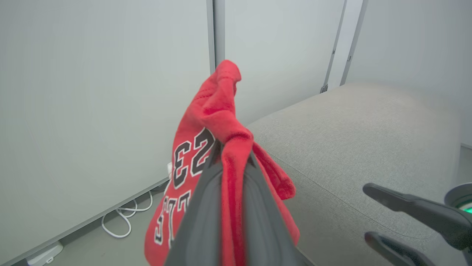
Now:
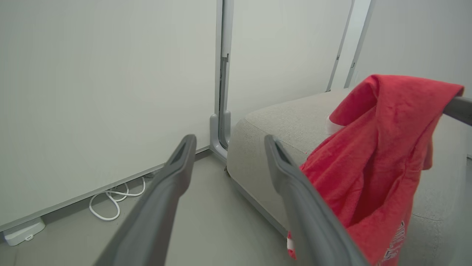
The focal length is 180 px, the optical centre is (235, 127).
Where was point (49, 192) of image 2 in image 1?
[63, 218]
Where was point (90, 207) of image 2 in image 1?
[103, 225]
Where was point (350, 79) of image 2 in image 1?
[347, 75]
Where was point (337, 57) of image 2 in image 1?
[333, 51]
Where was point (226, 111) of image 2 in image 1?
hidden
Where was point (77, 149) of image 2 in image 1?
[85, 177]
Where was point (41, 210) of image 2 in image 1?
[57, 235]
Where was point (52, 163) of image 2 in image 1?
[63, 193]
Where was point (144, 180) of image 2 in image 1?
[151, 194]
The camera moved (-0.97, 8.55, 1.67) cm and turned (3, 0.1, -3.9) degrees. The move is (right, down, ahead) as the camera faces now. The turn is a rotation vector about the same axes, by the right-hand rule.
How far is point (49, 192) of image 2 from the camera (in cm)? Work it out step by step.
In image 1: (63, 218)
Lens distortion: too large to triangulate
Estimated depth ≈ 51.1 cm
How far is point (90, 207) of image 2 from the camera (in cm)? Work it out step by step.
In image 1: (103, 225)
Lens distortion: too large to triangulate
Estimated depth ≈ 62.4 cm
